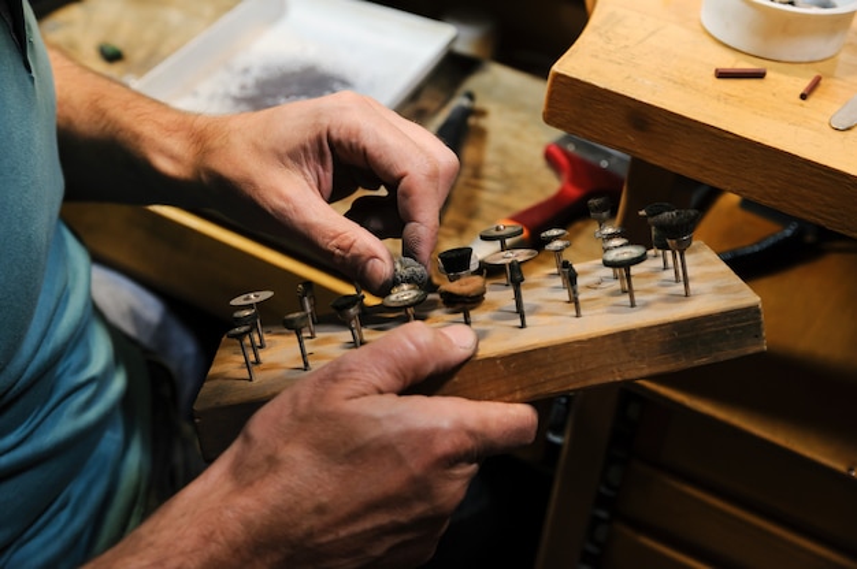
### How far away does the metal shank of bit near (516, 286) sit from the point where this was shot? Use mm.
Roughly 553 millimetres.

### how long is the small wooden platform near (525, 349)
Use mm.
Roughly 251 millimetres.

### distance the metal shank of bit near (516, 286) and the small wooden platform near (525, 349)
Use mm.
Roughly 30 millimetres.

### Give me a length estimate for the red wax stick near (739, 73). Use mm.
Roughly 25 millimetres.

